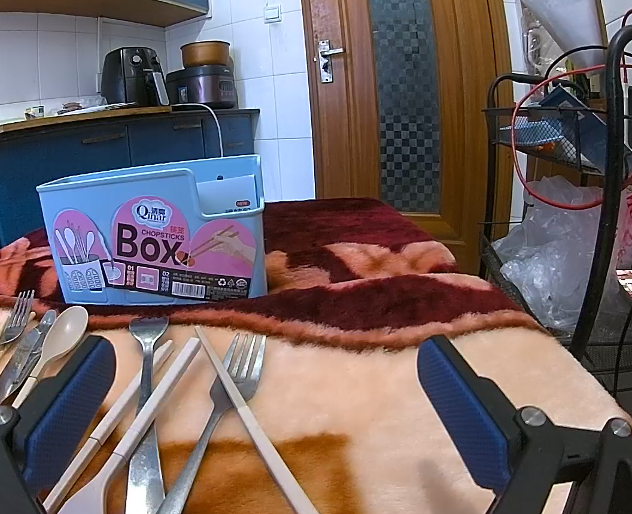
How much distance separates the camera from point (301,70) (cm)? 146.4 cm
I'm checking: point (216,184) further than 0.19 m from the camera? yep
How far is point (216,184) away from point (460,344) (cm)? 23.2 cm
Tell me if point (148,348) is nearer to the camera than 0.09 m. nope
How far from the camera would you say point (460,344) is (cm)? 21.4 cm
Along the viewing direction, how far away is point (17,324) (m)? 0.206 m
